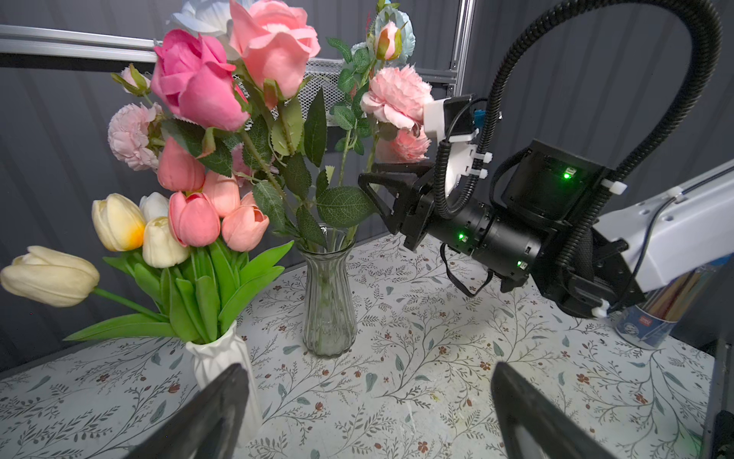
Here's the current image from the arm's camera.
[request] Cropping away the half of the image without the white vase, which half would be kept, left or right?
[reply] Left
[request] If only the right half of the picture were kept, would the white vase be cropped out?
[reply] Yes
